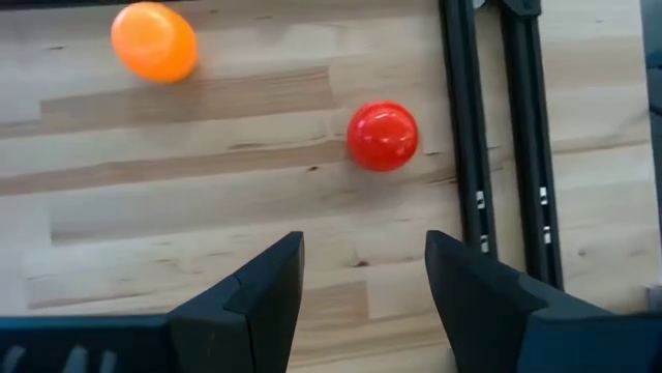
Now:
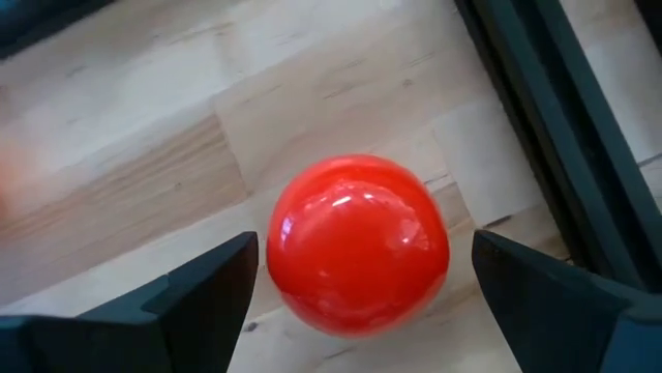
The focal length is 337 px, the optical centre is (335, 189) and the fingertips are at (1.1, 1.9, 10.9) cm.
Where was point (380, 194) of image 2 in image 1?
[401, 116]
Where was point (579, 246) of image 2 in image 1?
[459, 173]
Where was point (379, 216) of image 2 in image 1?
[398, 126]
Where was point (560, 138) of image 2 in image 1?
[466, 123]
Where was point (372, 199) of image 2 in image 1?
[398, 119]
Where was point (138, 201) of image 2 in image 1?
[276, 92]
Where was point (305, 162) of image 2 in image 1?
[363, 101]
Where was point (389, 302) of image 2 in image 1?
[392, 156]
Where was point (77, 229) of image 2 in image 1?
[239, 95]
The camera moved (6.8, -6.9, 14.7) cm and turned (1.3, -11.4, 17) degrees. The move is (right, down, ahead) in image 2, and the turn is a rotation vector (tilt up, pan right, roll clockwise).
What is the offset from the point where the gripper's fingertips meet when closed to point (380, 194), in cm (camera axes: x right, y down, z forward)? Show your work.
Same point in image 1: (401, 116)
Lens distortion: small
Corrected for the turn = (401, 116) rotated by (-1.3, 11.4, -17) degrees = (448, 93)
Disparity in y = 93 − 194 = -101 px
Pixels from centre = 93 − 189 = -96 px
Depth = (focal length × move down − pixels from centre × move ahead) ÷ disparity = (337 × (-6.9) − (-96) × 14.7) ÷ (-101) = (-2325.3 − (-1411.2)) ÷ (-101) = -914.1 ÷ (-101) = 9.1 cm
Right of the camera = (x − centre x) × depth ÷ focal length = (380 − 335) × 9.1 ÷ 337 = 1.2 cm
Down from the camera = (y − centre y) × depth ÷ focal length = (194 − 189) × 9.1 ÷ 337 = 0.1 cm
From the fingertips = (right, down, depth) − fingertips = (1.2, 0.1, 9.1) − (1.1, 1.9, 10.9) = (0.1, -1.8, -1.8) cm
Is that point where the fingertips would close? no
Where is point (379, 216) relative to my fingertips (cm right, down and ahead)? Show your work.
Same point in image 1: (398, 126)
Lens distortion: small
Corrected for the turn = (398, 126) rotated by (-1.3, 11.4, -17) degrees = (448, 104)
Disparity in y = 104 − 216 = -112 px
Pixels from centre = 104 − 189 = -85 px
Depth = (focal length × move down − pixels from centre × move ahead) ÷ disparity = (337 × (-6.9) − (-85) × 14.7) ÷ (-112) = (-2325.3 − (-1249.5)) ÷ (-112) = -1075.8 ÷ (-112) = 9.6 cm
Right of the camera = (x − centre x) × depth ÷ focal length = (379 − 335) × 9.6 ÷ 337 = 1.3 cm
Down from the camera = (y − centre y) × depth ÷ focal length = (216 − 189) × 9.6 ÷ 337 = 0.8 cm
From the fingertips = (right, down, depth) − fingertips = (1.3, 0.8, 9.6) − (1.1, 1.9, 10.9) = (0.2, -1.1, -1.3) cm
Is that point where the fingertips would close? maybe
